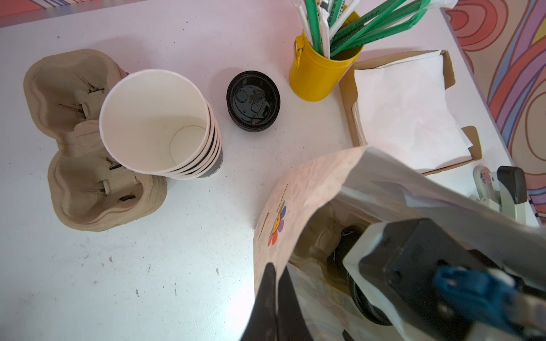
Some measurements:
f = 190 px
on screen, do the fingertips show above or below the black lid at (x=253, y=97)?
Below.
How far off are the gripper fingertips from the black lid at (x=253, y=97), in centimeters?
29.6 cm.
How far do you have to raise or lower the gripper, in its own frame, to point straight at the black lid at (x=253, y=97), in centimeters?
4.0 cm up.
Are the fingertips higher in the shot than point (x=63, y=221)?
No.
